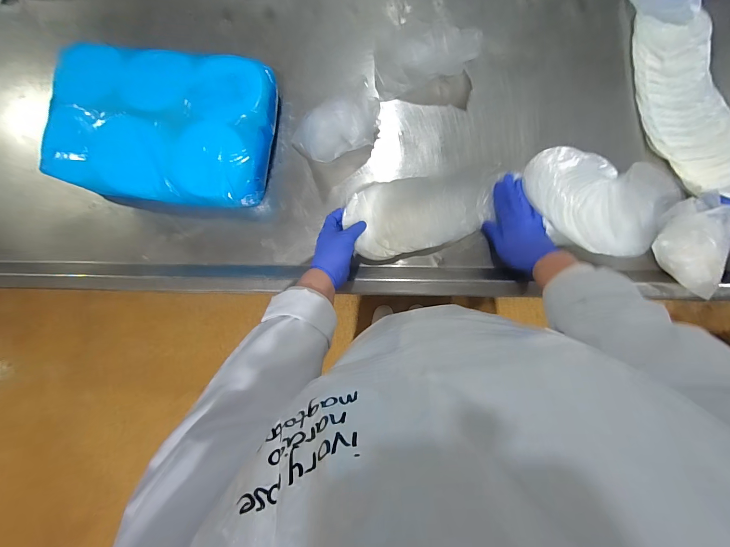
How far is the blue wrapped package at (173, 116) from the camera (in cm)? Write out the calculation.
Opposite edges: (46, 119), (275, 137)
Physical size ≈ 42.3 cm
Size in pixels = √((275 − 46)² + (137 − 119)²) = 230 px
Focal length ≈ 330 px
Depth = focal length × physical size ÷ size in pixels = 330 × 42.3 ÷ 230 = 60.7 cm
